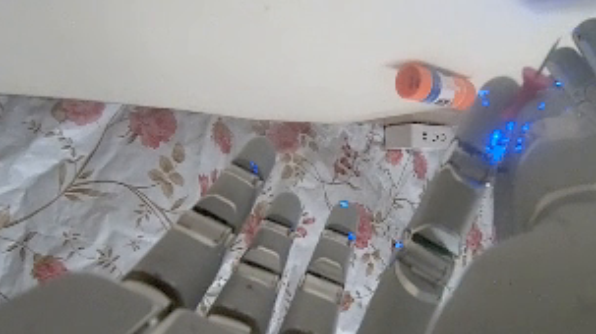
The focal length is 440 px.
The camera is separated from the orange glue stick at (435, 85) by 38.2 cm.
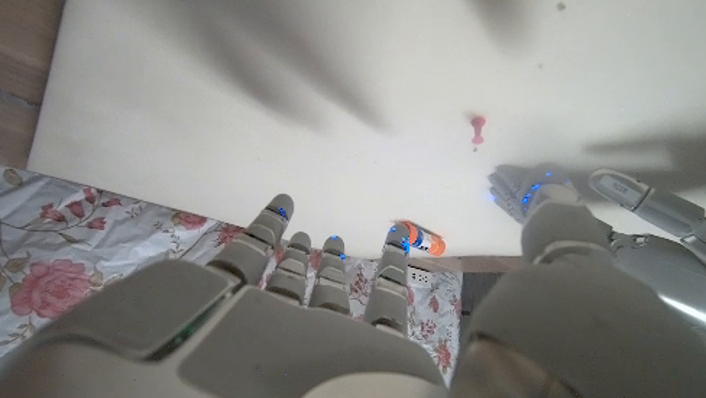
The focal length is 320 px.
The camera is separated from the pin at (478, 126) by 21.1 cm.
